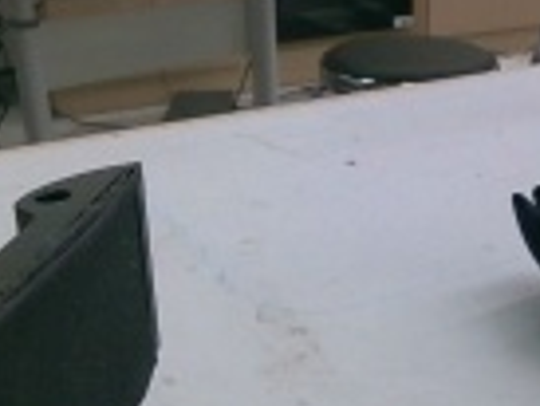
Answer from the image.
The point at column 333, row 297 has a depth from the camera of twenty-eight centimetres.
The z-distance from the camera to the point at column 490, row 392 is twenty-two centimetres.
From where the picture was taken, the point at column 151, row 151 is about forty-one centimetres away.
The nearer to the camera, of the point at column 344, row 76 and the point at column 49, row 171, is the point at column 49, row 171.
